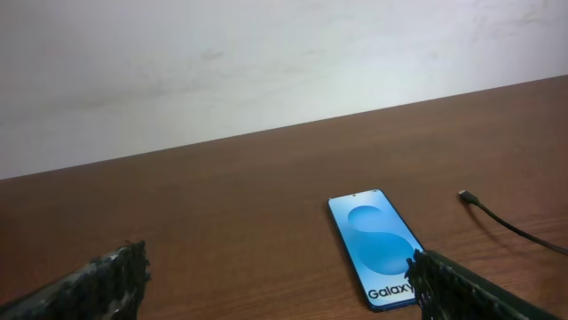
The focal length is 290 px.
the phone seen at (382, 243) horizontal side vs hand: Right
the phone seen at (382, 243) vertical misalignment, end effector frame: Down: 142 millimetres
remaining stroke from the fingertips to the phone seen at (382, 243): 167 millimetres
